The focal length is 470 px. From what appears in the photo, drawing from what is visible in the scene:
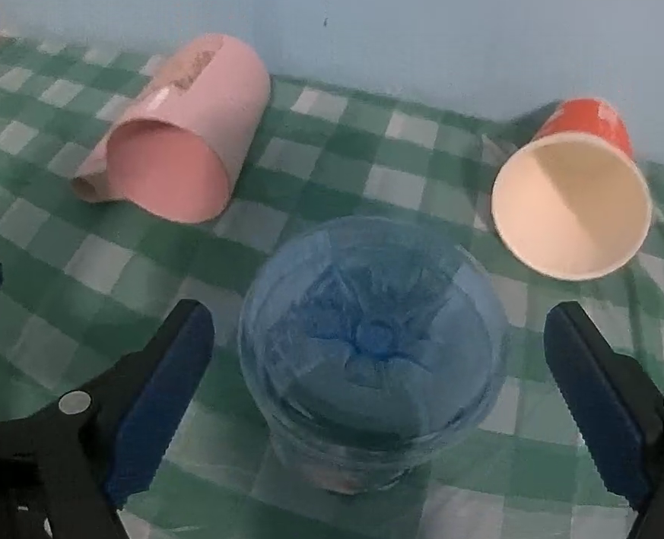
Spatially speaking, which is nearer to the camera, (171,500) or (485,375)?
(485,375)

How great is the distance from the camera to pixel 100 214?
0.836 feet

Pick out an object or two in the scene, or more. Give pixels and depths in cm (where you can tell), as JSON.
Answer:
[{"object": "red paper cup", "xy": [574, 201], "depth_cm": 26.8}, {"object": "clear blue-tinted plastic cup", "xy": [372, 360]}, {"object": "pink mug", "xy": [182, 159], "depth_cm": 27.2}]

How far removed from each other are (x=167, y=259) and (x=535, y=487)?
8.38 inches

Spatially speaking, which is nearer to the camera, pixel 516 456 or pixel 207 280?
pixel 516 456

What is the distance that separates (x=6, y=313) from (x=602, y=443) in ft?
0.874

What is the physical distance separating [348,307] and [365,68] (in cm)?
26.4

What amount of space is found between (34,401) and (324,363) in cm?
17.1

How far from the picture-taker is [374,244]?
0.124 metres

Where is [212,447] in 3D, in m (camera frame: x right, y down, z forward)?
(-0.052, 0.079, 0.190)

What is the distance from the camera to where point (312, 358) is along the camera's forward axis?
0.361ft

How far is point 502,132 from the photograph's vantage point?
31.8 centimetres

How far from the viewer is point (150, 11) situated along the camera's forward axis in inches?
12.85

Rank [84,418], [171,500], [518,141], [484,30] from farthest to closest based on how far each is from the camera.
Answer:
[518,141] > [484,30] > [171,500] > [84,418]

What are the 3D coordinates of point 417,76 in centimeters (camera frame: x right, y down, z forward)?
(6.2, -14.1, 31.9)

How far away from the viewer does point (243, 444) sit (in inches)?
7.59

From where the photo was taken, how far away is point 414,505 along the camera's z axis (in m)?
0.180

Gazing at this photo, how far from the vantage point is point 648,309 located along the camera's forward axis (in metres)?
0.234
